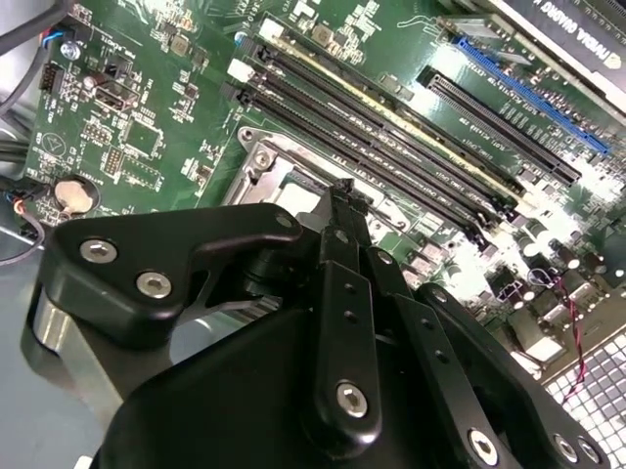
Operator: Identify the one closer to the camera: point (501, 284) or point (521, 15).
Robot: point (521, 15)
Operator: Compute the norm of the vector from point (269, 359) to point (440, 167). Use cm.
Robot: 14.9
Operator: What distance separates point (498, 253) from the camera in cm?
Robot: 21.9
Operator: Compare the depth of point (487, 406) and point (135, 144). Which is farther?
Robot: point (135, 144)
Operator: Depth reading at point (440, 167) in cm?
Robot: 19.1
